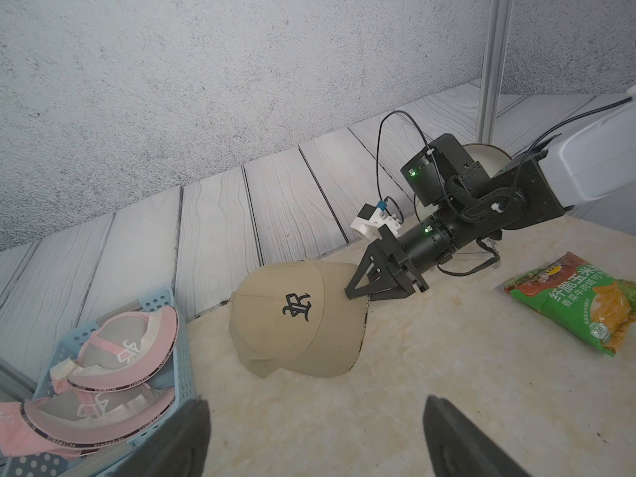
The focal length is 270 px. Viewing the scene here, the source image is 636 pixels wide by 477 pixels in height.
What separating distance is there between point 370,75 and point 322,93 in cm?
11.3

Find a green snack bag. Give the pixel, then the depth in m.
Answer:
(588, 302), 0.371 m

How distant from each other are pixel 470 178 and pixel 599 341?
0.884 feet

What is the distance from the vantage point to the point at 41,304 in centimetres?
45.4

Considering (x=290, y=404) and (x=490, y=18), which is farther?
(x=490, y=18)

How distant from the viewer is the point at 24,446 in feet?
0.882

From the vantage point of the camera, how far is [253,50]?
1.642 ft

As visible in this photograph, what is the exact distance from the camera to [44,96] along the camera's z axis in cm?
42.1

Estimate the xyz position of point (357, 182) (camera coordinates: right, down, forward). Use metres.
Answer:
(0.091, -0.120, 0.645)

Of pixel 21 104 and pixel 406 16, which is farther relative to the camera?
pixel 406 16

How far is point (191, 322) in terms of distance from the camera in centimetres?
52.5

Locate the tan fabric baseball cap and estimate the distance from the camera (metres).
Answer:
(288, 319), 0.391 metres

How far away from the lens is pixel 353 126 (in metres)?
0.619

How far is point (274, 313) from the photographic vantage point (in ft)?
1.295

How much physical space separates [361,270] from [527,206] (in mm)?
182

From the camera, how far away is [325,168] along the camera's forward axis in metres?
0.606

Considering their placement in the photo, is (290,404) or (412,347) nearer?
(290,404)

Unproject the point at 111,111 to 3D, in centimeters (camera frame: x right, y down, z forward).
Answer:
(-36.0, -20.6, 46.6)

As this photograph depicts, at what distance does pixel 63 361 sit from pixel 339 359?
1.423 feet
